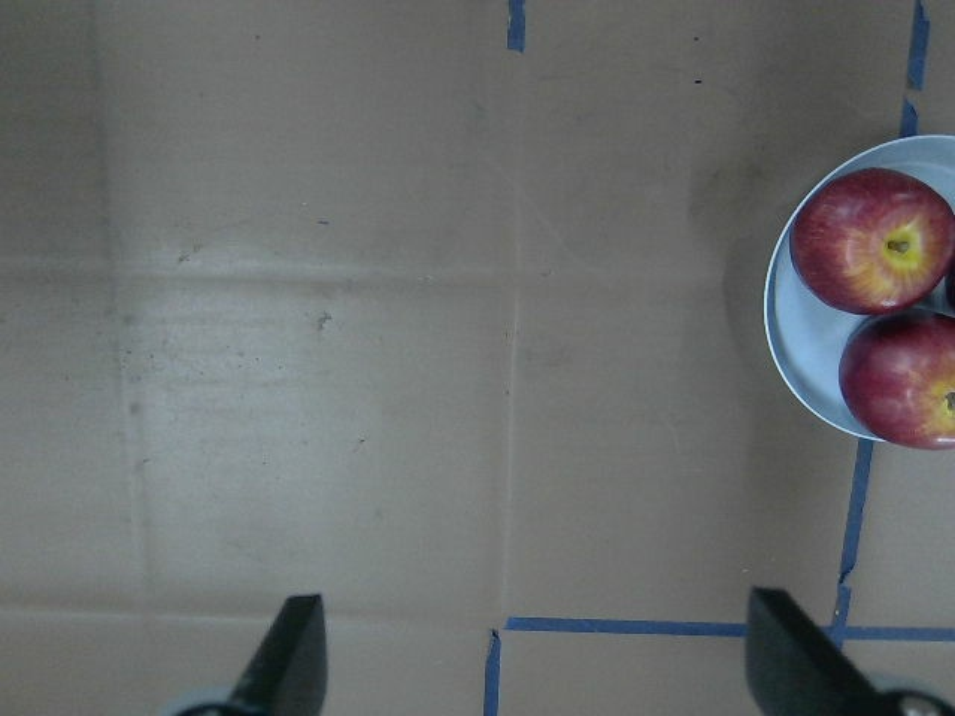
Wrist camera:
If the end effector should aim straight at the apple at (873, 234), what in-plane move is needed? The move is 18.9 cm to the right and 10.1 cm up.
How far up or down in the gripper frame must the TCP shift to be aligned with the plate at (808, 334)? Shift 4.5 cm up to line up.
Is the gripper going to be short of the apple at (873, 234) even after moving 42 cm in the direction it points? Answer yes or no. No.
